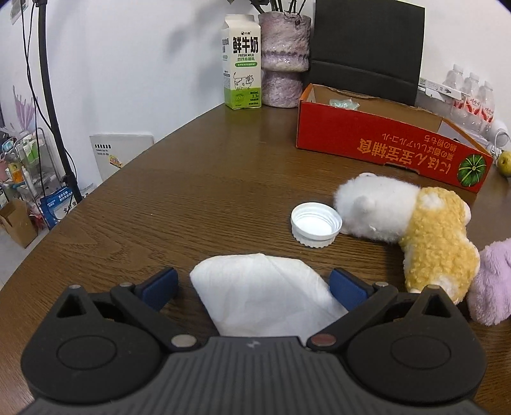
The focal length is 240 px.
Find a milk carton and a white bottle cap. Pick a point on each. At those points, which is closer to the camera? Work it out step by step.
Milk carton: pixel (240, 31), depth ≈ 40.2 cm
White bottle cap: pixel (316, 223), depth ≈ 18.1 cm
Comparison: 18.1 < 40.2
Closer: white bottle cap
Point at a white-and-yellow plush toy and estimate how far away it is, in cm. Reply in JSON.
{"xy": [428, 219], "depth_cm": 13.5}
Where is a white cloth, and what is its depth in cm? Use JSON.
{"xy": [256, 294], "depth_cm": 13.1}
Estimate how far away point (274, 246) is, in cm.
18.5
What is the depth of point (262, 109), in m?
0.518
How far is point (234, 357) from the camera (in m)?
0.053
